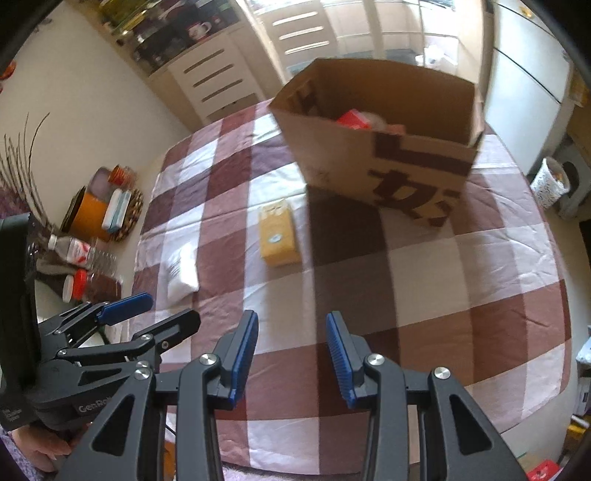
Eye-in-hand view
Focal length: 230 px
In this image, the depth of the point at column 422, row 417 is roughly 0.059 metres.
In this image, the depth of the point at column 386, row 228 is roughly 0.298 metres.
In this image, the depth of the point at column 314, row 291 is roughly 0.305 metres.
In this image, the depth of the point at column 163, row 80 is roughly 0.830 metres.
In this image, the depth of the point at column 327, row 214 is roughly 0.336 metres.
